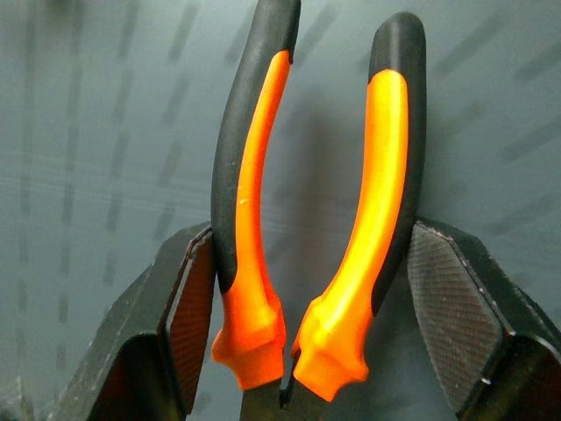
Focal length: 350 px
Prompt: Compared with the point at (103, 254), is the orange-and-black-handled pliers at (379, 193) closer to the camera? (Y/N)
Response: Y.

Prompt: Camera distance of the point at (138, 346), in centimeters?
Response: I'd say 5.8 cm.

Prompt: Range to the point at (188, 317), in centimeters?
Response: Approximately 6.9 cm.

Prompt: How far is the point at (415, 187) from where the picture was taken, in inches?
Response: I'd estimate 3.3 in.

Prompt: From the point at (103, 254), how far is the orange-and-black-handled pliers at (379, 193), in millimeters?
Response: Estimated: 145 mm.

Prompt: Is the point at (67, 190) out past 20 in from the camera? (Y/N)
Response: N.

